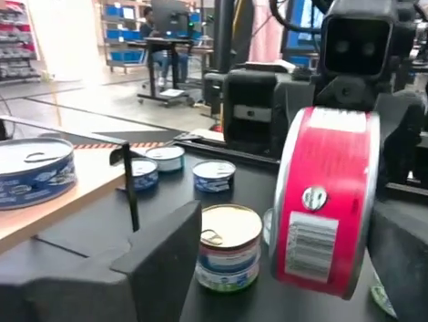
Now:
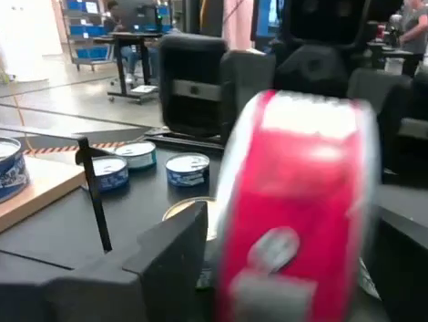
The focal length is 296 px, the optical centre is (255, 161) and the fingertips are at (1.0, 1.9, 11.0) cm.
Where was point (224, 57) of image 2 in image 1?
[275, 88]
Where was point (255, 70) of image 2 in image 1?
[298, 96]
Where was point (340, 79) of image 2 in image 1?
[367, 101]
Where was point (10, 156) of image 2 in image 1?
[65, 156]
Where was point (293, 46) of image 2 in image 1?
[329, 78]
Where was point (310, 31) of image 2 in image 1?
[343, 66]
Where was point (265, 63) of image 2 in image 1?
[307, 91]
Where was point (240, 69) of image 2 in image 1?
[287, 96]
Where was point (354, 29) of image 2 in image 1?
[379, 63]
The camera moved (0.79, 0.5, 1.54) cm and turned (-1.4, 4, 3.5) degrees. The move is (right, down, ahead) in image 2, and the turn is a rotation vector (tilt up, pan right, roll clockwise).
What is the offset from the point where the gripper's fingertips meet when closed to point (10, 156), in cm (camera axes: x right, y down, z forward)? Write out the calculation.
Same point in image 1: (65, 156)
Lens distortion: small
Without the rotation = (65, 156) rotated by (1.4, -4, -3.5) degrees = (34, 161)
Disparity in x = 34 - 10 = 24 px
Pixels from centre = 34 - 255 = -221 px
Depth = (focal length * move right - pixels from centre * move ahead) / disparity = (296 * 0.79 - (-221) * 1.54) / 24 = (233.84 - (-340.34)) / 24 = 574.18 / 24 = 23.9 cm
Right of the camera ~ -20.1 cm
Down from the camera ~ -0.4 cm
From the fingertips = (right, down, depth) - fingertips = (-20.1, -0.4, 23.9) - (1.0, 1.9, 11.0) = (-21.1, -2.3, 12.9) cm
Between the fingers? no
